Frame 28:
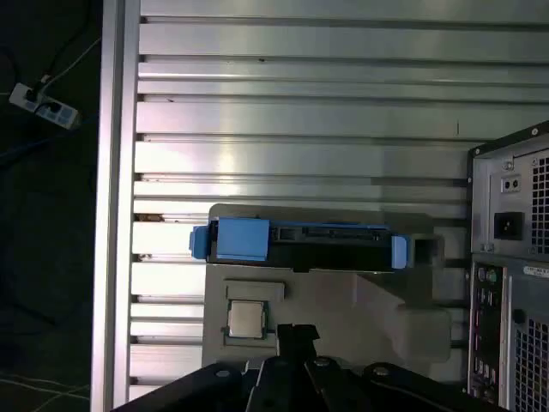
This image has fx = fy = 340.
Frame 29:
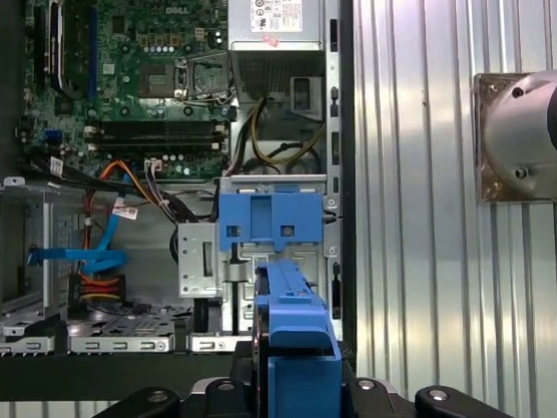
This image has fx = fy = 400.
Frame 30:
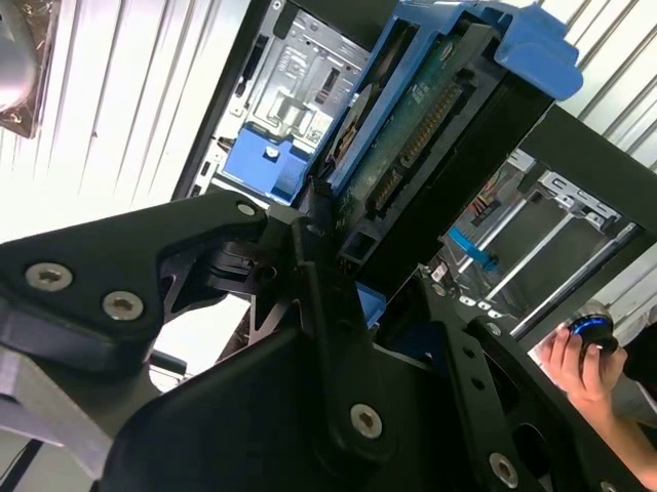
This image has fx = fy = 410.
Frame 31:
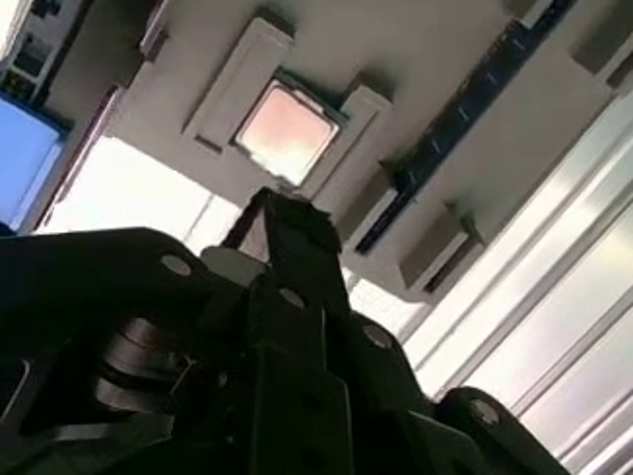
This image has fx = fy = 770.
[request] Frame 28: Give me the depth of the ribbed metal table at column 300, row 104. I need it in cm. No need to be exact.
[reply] The camera is separated from the ribbed metal table at column 300, row 104 by 34 cm.
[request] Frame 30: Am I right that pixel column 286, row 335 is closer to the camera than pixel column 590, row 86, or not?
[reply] yes
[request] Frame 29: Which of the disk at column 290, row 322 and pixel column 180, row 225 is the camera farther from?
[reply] Comparing pixel column 180, row 225 and the disk at column 290, row 322, the more distant object is pixel column 180, row 225.
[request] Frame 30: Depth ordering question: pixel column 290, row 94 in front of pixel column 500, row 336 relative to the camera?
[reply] no
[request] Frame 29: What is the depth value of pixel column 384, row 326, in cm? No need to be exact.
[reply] As far as I can tell, pixel column 384, row 326 is 49 cm from the camera.
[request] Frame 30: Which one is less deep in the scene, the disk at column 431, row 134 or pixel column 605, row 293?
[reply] Checking the disk at column 431, row 134 against pixel column 605, row 293, the one with less depth is the disk at column 431, row 134.
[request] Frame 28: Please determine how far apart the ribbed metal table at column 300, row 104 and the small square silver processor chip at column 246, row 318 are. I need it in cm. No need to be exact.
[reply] From the ribbed metal table at column 300, row 104 to the small square silver processor chip at column 246, row 318 it is 21 cm.
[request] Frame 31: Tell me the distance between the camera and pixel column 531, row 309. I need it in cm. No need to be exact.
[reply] Pixel column 531, row 309 has a depth from the camera of 38 cm.
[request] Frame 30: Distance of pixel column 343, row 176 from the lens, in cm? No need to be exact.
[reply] Pixel column 343, row 176 lies at roughly 14 cm from the camera.
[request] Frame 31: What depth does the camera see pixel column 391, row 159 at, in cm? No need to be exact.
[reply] Pixel column 391, row 159 is at a depth of 33 cm.
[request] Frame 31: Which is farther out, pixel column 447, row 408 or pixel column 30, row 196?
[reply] Measured from the camera, the farther of pixel column 447, row 408 and pixel column 30, row 196 is pixel column 30, row 196.
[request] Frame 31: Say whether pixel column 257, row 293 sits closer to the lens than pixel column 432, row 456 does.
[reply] no
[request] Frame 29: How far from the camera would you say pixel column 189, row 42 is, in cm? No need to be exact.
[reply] Pixel column 189, row 42 lies at roughly 46 cm from the camera.
